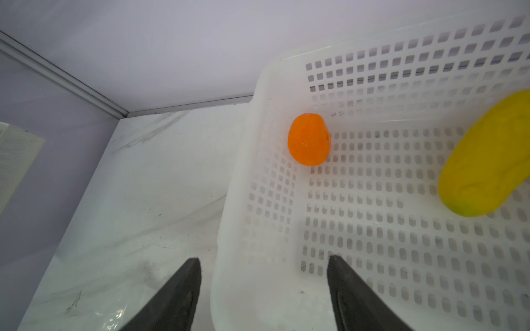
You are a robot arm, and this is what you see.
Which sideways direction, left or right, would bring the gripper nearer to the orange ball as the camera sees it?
Right
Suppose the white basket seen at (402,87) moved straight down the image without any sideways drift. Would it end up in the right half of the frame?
Yes
